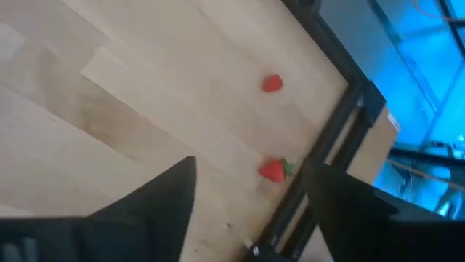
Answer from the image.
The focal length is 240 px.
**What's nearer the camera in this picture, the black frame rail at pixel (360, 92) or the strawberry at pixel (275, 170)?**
In the comparison between the black frame rail at pixel (360, 92) and the strawberry at pixel (275, 170), the closer to the camera is the strawberry.

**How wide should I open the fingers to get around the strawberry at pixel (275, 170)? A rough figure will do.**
The span of the strawberry at pixel (275, 170) from edge to edge is 4 cm.

